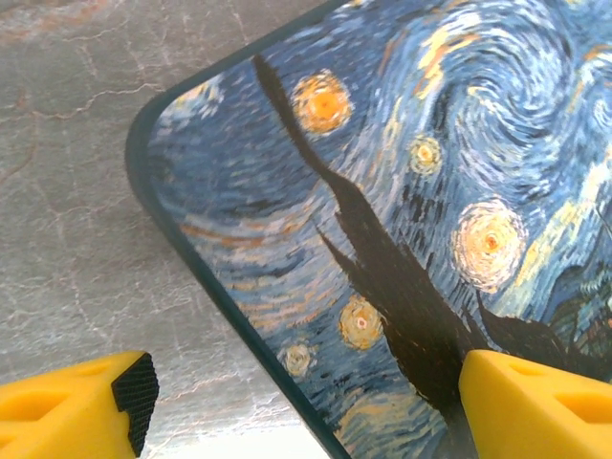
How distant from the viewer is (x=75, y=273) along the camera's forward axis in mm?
128

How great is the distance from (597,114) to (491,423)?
0.096m

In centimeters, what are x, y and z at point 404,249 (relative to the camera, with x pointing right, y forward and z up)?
(2.8, 10.4, -0.5)

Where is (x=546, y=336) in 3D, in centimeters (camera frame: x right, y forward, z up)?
(7.2, 10.9, -3.1)

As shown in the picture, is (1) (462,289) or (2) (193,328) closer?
(1) (462,289)

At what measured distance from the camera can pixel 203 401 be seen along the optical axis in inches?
5.63

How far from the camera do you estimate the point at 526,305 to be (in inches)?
4.26

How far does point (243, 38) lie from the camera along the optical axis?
14.5 cm

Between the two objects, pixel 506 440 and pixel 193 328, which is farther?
pixel 193 328

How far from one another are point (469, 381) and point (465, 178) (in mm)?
54

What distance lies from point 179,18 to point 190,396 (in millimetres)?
141

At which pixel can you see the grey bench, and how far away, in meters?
(77,191), 0.128 meters

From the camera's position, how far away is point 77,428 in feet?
0.211

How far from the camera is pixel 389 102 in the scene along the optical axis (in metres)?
0.103

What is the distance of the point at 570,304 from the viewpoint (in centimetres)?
11.1

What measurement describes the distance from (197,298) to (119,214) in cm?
4.1

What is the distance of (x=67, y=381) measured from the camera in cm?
7.4

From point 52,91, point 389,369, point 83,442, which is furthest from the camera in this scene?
point 52,91
